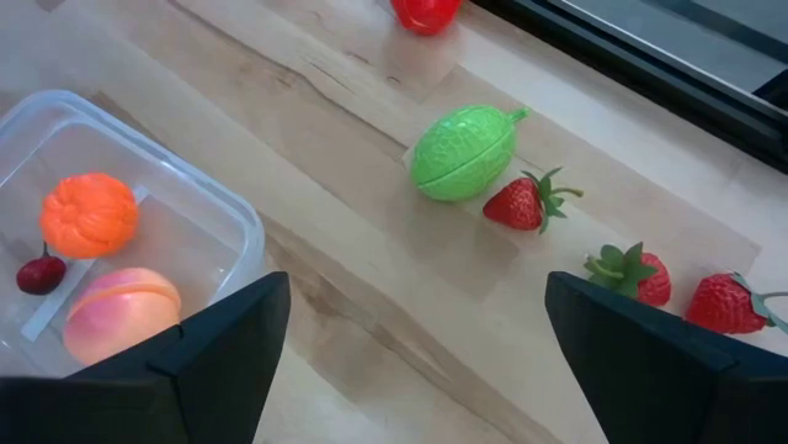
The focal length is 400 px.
Pick the item nearer the photo's left edge: the cherry @ (40, 276) or the green fruit @ (466, 143)? -> The cherry
If the small strawberry @ (523, 205) were shoved to the left across the picture, would it head toward the middle or the edge? -> The middle
Where, left or right, would the cherry @ (40, 276) be in a left-right mirrored copy of the picture? -> Right
